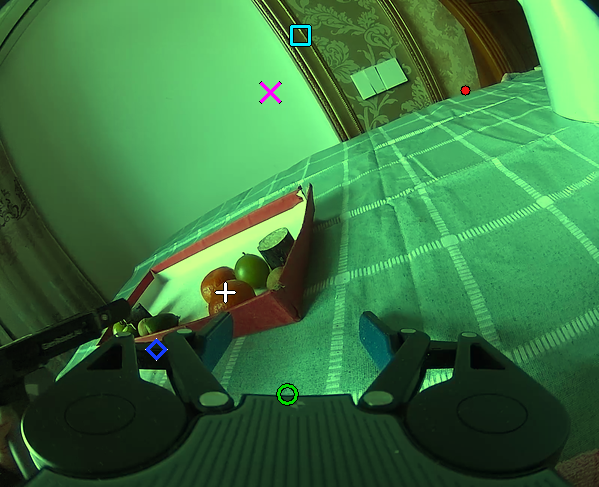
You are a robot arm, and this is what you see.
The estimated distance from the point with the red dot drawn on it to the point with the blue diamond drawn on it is 115 cm.
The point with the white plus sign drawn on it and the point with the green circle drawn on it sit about 10 cm from each other.
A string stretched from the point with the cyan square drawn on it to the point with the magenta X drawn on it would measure 21 cm.
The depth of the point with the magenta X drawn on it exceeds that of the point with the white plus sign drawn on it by 57 cm.
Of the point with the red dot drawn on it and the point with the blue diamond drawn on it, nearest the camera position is the point with the blue diamond drawn on it.
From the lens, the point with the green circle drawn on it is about 15 cm away.
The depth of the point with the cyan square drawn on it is 64 cm.
